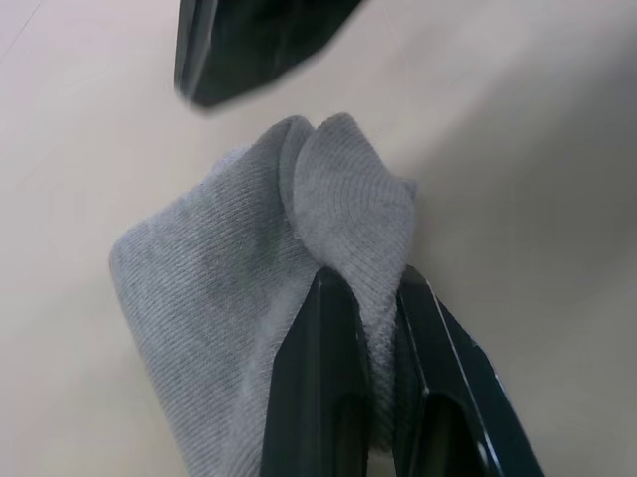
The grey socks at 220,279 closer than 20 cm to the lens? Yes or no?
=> yes
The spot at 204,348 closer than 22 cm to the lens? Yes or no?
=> yes
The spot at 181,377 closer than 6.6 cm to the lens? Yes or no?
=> no
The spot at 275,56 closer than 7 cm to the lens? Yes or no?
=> no
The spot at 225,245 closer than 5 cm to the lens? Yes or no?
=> no
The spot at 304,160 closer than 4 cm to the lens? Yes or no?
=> no
